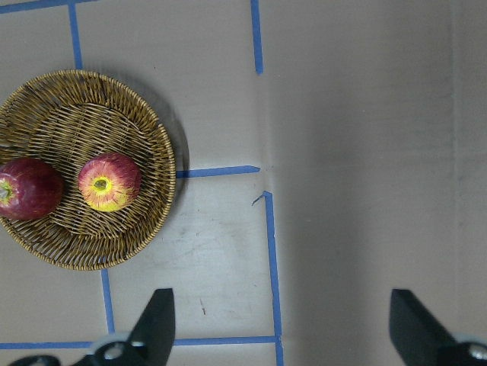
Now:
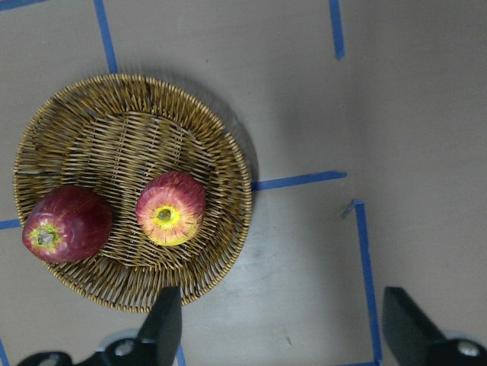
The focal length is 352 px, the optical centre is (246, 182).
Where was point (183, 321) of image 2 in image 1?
[116, 287]
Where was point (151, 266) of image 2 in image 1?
[92, 235]
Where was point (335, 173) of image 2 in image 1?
[250, 168]
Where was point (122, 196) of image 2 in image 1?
[74, 173]
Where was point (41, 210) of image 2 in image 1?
[2, 170]
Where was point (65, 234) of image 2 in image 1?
[18, 191]
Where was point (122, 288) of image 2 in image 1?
[65, 250]
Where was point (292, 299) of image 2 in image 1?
[210, 274]
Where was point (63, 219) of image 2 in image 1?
[18, 179]
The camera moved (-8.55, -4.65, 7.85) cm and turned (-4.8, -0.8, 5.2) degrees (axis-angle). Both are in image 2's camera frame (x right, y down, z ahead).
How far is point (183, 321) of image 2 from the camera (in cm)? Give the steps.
Same point in image 1: (116, 287)
Lens distortion: small
With the camera's turn undone = (116, 287) rotated by (4.8, 0.8, -5.2) degrees = (133, 266)
Parallax in y = 266 - 321 = -55 px
Pixels from centre = 266 - 182 = 84 px
Depth = (focal length * move down - pixels from centre * move ahead) / parallax = (352 * (-4.65) - 84 * 7.85) / (-55) = (-1636.8 - 659.4) / (-55) = -2296.2 / (-55) = 41.7 cm
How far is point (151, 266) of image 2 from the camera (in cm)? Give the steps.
Same point in image 1: (92, 235)
Lens distortion: small
With the camera's turn undone = (92, 235) rotated by (4.8, 0.8, -5.2) degrees = (103, 218)
Parallax in x = 103 - 151 = -48 px
Pixels from centre = 103 - 246 = -143 px
Depth = (focal length * move right - pixels from centre * move ahead) / parallax = (352 * (-8.55) - (-143) * 7.85) / (-48) = (-3009.6 - (-1122.55)) / (-48) = -1887.05 / (-48) = 39.3 cm
